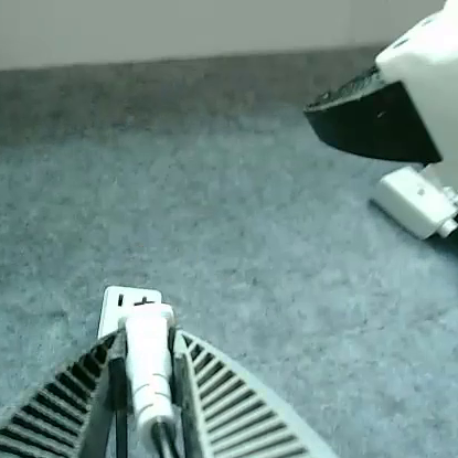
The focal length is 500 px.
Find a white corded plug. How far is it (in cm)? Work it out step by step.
Pixel: (147, 322)
Opposite edges: (127, 376), (171, 376)
Apparent size = 171 - 127 = 44 px
Real size ≈ 1.1 cm
Distance from the camera = focal length · real size / apparent size = 500 · 1.1 / 44 = 12.5 cm
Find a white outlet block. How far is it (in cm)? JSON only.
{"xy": [120, 298], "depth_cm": 25.4}
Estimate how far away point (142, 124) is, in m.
0.38
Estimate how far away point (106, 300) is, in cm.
25.0
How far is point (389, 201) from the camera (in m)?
0.34
